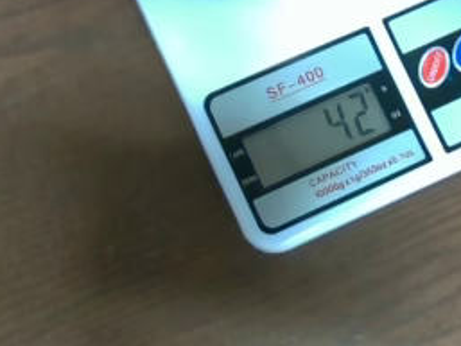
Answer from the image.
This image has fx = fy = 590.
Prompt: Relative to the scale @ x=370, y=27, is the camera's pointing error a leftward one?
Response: Yes

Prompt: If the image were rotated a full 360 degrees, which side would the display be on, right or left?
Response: Right

